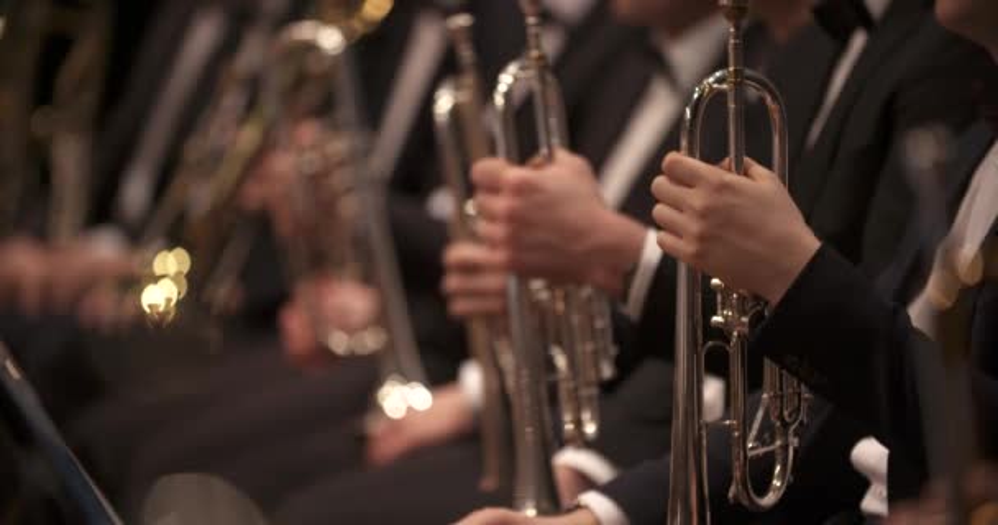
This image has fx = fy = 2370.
- The brass instrument in background at (457,164) or the white shirt cuff at (642,276), farther from camera? Answer in JSON.
- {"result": "brass instrument in background"}
- Am I right that pixel (816,79) is closer to the camera than pixel (388,365), or not? Answer in JSON.
- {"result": true}
- please estimate depth for pixel (314,448)
Measure in metres. Answer in JSON.
- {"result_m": 3.04}
- Is pixel (276,82) out past 1.5 metres from the camera? Answer in JSON.
- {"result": true}
